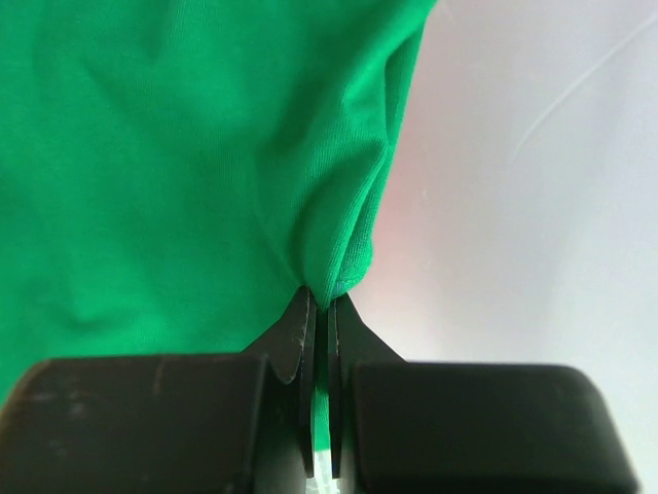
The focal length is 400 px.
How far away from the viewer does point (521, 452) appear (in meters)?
0.030

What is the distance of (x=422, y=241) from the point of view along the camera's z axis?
27.0cm

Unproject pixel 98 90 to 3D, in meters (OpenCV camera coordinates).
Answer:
(-0.095, -0.064, 0.163)

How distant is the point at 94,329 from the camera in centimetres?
19.0

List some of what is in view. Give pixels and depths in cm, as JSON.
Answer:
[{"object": "green cloth", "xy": [185, 165], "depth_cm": 17.2}]

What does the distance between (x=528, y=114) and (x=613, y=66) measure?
3.6 centimetres

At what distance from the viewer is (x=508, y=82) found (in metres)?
0.187

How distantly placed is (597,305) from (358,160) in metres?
0.158

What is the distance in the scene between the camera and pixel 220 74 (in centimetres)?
16.0

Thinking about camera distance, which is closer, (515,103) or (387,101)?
(387,101)

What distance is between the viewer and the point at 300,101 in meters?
0.158

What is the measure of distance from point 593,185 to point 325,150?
5.09 inches

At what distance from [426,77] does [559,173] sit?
0.271 ft

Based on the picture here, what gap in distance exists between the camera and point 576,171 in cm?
18.5

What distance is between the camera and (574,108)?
0.174m

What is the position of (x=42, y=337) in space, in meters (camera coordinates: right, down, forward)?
(-0.138, 0.043, 0.191)

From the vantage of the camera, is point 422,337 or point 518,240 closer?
point 518,240

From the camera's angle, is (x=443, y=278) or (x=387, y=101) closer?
(x=387, y=101)
